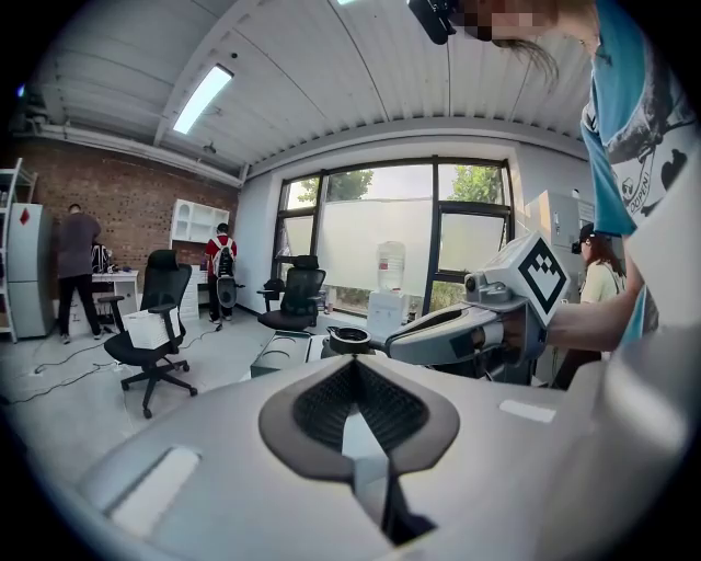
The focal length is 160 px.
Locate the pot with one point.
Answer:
(348, 338)

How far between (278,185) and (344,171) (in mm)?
1291

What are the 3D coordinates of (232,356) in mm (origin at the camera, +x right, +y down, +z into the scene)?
(-1264, 847, 1415)

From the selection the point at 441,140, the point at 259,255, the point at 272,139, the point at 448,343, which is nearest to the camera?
the point at 448,343

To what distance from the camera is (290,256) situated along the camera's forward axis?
2.726m

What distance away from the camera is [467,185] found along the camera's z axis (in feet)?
5.360

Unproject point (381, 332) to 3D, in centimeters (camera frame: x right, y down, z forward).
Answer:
(26.6, 52.6, 148.6)

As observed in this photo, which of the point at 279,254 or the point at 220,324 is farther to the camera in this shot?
the point at 279,254

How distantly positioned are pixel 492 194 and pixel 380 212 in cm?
142.7

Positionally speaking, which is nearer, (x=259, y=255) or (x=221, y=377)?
(x=221, y=377)

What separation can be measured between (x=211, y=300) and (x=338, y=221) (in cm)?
225.1

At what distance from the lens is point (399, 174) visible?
1.951 metres

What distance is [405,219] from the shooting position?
6.347 ft

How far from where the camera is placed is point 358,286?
2237mm

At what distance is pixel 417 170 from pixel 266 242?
8.409 ft

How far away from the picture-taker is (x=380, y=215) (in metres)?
2.069

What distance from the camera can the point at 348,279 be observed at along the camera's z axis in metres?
2.295

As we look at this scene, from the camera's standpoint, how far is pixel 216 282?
2.076 meters
